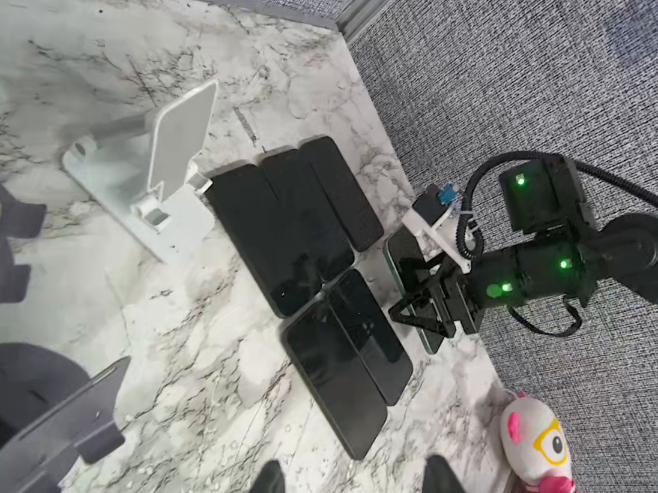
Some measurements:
- So to get the phone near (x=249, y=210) to the white stand near (x=153, y=155), are we moving it closer to the camera or farther from the camera?
= closer
- Moving the dark grey stand near (x=5, y=423) toward the phone: up or down, as seen in the picture?
= up
- To bring the phone to the dark grey stand near (x=5, y=423), is the motion to the right or to the left in the image?
= left
